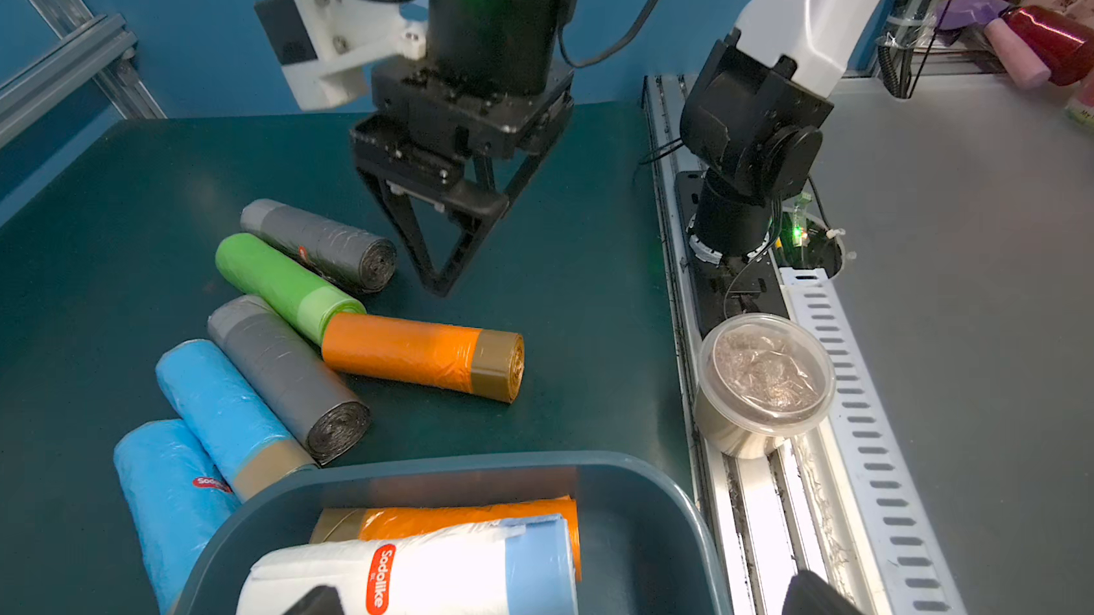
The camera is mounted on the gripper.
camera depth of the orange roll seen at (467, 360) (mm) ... 304
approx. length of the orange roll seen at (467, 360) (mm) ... 149
